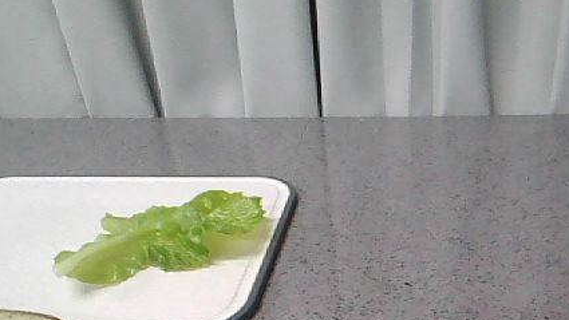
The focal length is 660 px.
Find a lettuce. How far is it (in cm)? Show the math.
Location: (166, 238)
Edge pixels: (55, 263), (264, 215)
Size in pixels = sqrt((264 - 55)**2 + (263 - 215)**2) = 214 px
Real size ~ 15.1 cm
Depth = focal length * real size / size in pixels = 660 * 15.1 / 214 = 46.6 cm
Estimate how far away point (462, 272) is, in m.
0.491
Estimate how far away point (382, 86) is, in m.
0.775
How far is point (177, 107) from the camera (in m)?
0.795
